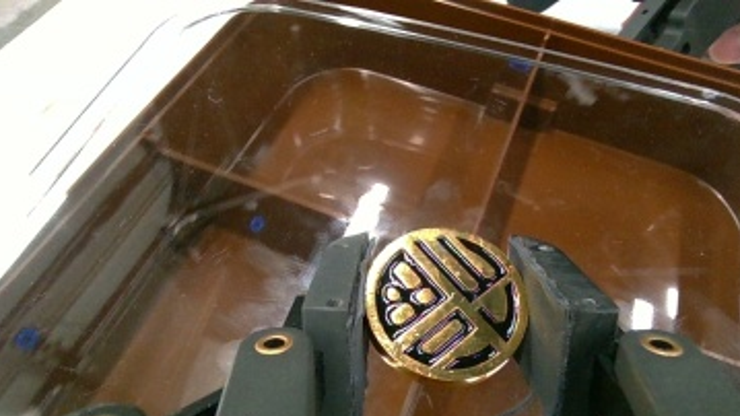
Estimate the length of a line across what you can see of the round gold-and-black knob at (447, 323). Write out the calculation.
True size ≈ 3.1 cm
Endpoints: (447, 229), (447, 379)
Size in the image = 379 - 229 = 150 px
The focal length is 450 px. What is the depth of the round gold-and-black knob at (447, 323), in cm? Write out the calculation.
Distance = focal length * true size / size in the image = 450 * 3.1 / 150 = 9.3 cm
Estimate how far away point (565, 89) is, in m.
0.221
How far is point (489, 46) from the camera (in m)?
0.218
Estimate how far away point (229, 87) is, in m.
0.204
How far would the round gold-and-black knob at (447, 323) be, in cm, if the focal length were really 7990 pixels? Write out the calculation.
Distance = focal length * true size / size in the image = 7990 * 3.1 / 150 = 165.1 cm
